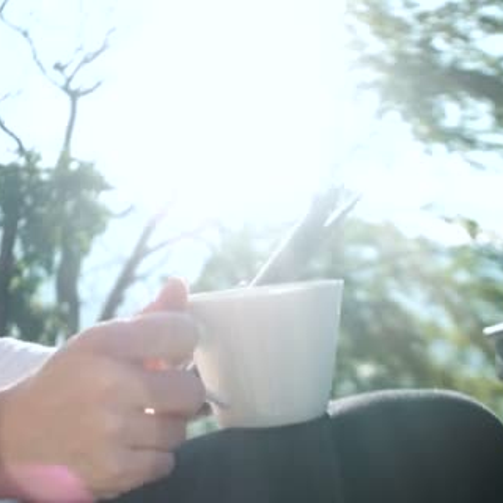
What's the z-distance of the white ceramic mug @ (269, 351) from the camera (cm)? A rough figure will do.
I'd say 80 centimeters.
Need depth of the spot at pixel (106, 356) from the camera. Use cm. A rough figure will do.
Close to 75 centimeters.
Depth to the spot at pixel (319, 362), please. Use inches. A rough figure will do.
Roughly 32 inches from the viewpoint.
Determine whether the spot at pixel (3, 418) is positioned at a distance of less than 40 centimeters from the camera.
No
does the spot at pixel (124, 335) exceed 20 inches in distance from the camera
Yes
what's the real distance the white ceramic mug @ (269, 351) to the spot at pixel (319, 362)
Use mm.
About 34 millimeters.
